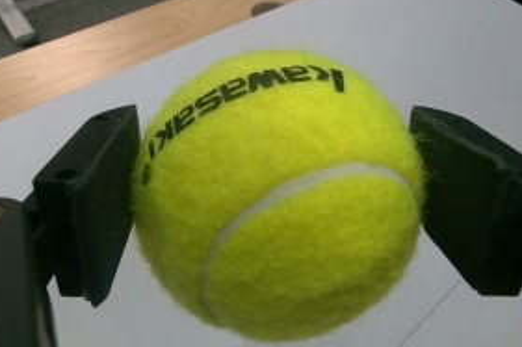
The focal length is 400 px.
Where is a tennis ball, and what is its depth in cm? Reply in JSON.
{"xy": [277, 177], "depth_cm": 7.7}
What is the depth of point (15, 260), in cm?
6.3
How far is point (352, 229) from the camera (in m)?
0.079
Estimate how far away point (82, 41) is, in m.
0.408
